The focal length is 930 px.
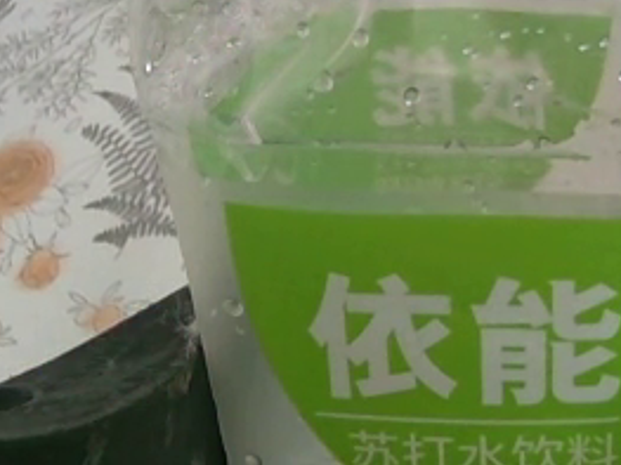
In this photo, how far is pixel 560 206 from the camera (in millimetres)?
70

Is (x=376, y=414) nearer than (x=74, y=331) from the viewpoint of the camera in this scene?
Yes

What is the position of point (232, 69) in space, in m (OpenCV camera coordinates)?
(-0.006, -0.013, 0.074)

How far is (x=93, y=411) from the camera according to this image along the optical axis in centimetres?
7.3

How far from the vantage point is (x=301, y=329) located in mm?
80

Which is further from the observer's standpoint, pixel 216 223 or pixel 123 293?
pixel 123 293

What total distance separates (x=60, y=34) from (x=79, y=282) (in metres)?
0.152

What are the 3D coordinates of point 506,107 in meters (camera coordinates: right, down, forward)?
(0.015, -0.009, 0.068)

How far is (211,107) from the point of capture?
0.075 m

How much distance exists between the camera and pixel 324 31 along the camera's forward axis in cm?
7.0

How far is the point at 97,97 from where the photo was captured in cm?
48.1

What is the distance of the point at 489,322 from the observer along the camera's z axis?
7.5 cm

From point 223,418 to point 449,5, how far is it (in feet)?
0.150

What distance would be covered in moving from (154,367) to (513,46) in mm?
44

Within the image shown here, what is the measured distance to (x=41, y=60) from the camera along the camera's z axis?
50.4cm

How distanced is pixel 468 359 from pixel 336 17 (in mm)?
30

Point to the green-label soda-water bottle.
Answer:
(475,256)

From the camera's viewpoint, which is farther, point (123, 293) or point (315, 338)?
point (123, 293)
